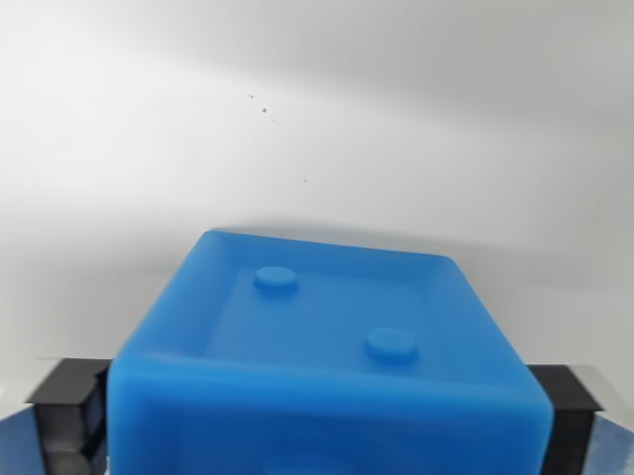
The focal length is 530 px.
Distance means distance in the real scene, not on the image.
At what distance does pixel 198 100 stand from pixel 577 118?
0.07 m

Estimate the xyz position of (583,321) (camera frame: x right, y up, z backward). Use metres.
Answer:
(0.059, -0.018, -0.116)

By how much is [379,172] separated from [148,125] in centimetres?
4.7

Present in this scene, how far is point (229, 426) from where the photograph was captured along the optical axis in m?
0.07

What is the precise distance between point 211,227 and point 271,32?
0.133 feet

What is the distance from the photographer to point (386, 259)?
0.11 m

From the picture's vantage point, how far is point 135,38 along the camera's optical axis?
101 millimetres

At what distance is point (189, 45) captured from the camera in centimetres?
10.1

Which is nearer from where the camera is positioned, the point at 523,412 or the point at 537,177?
the point at 523,412

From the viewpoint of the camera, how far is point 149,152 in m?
0.11

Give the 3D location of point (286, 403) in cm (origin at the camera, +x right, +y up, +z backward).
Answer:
(-0.4, -2.1, -6.7)

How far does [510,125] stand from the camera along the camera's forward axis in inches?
4.10

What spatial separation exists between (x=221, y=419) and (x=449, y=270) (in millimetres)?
56

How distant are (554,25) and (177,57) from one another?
7.1cm

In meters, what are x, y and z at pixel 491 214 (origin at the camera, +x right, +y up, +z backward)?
(0.036, 0.005, -0.110)

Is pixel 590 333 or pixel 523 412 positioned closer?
pixel 523 412

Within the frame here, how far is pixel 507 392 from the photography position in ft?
0.23

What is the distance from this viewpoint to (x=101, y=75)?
10.3 centimetres

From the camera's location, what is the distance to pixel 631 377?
120 mm

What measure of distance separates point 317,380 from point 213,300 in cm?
2.5
